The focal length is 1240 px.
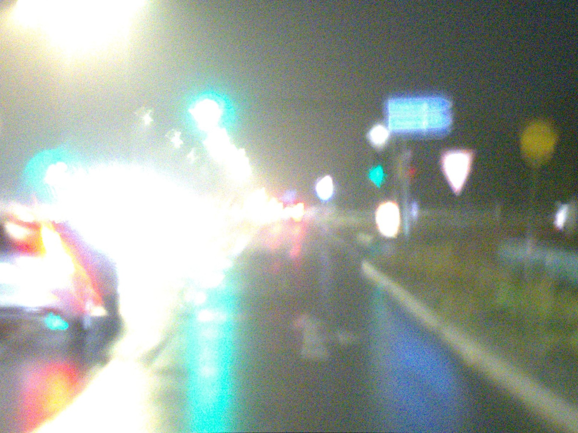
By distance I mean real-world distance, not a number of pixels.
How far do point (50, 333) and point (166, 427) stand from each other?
4772 millimetres

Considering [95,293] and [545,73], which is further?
[545,73]

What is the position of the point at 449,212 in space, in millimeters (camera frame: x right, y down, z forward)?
(6337, -163, 48787)

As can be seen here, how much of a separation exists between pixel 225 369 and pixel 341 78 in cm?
3769

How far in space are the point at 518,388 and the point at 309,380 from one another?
5.82 ft

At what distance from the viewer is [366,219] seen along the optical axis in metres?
46.8

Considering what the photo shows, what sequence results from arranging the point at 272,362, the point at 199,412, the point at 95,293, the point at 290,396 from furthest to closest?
1. the point at 95,293
2. the point at 272,362
3. the point at 290,396
4. the point at 199,412

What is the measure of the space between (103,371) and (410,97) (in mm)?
38389

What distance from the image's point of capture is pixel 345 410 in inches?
367

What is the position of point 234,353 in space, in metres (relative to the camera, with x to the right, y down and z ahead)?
(-0.56, 1.41, 12.78)

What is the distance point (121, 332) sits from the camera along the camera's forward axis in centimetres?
1423

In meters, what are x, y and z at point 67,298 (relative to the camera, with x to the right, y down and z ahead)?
(-2.30, 0.84, 12.88)

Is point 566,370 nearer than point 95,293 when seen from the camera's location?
Yes

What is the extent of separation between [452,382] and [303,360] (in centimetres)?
3733

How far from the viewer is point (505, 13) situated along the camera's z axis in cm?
4776

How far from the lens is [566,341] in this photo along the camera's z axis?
1142cm

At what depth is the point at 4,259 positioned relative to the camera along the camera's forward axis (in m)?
12.6

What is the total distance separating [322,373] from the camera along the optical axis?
11.2m

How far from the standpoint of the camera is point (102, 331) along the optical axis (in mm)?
14072

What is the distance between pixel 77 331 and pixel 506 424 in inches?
216

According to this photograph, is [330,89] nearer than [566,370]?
No

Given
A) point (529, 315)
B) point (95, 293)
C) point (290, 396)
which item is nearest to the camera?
point (290, 396)

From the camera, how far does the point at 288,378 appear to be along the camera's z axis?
35.6ft
